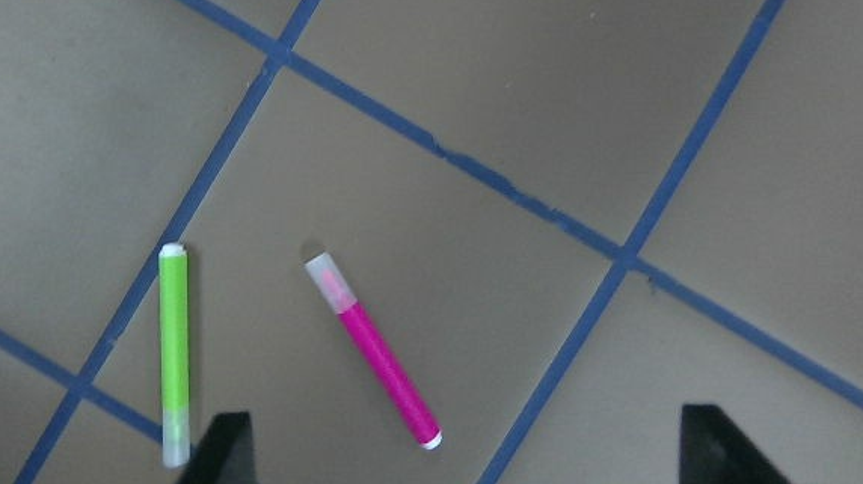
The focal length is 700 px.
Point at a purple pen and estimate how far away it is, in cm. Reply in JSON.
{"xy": [322, 269], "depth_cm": 41.6}
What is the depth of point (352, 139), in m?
0.42
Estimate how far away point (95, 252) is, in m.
0.42
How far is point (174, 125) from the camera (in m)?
0.42
